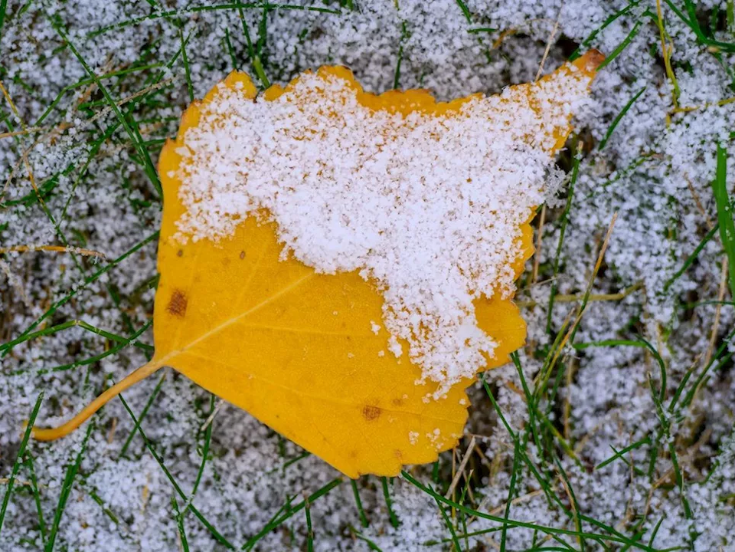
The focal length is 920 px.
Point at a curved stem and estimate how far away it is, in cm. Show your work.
Pixel: (97, 402)
Edge pixels: (38, 440), (161, 362)
Span in the image = sqrt((161 - 38)^2 + (440 - 362)^2) = 146 px
Physical span: about 1.6 cm
Depth = focal length * physical span / span in the image = 920 * 1.6 / 146 = 10.1 cm
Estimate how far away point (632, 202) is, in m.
0.10
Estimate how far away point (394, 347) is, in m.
0.10
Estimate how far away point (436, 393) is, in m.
0.10
